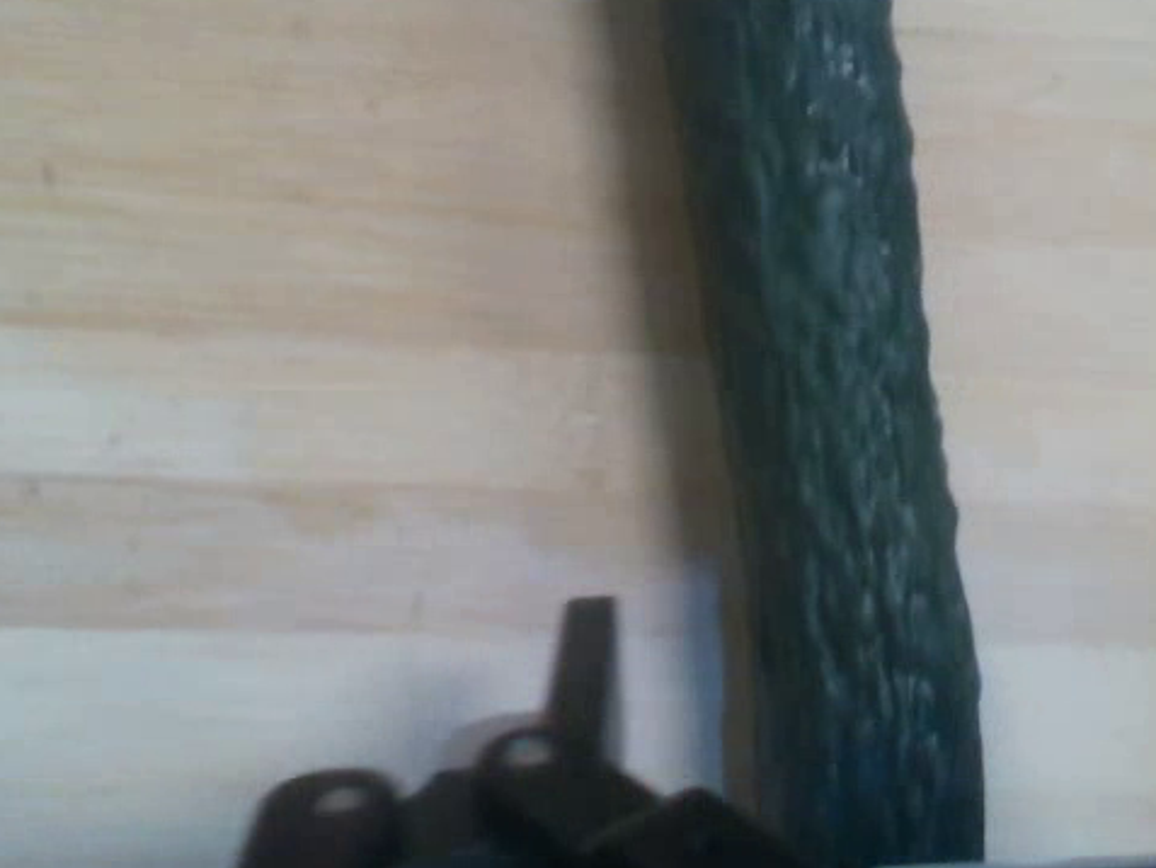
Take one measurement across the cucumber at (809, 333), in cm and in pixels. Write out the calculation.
Physical size ≈ 3.2 cm
Opposite edges: (715, 347), (924, 318)
Apparent size = √((924 - 715)² + (347 - 318)²) = 211 px
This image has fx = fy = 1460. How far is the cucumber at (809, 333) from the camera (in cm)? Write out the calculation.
Depth = focal length × physical size / apparent size = 1460 × 3.2 / 211 = 22.1 cm
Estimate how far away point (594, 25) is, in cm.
26.1
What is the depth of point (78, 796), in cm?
22.5
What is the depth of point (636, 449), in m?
0.248
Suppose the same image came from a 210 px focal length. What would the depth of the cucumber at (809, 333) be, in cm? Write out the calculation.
Depth = focal length × physical size / apparent size = 210 × 3.2 / 211 = 3.2 cm
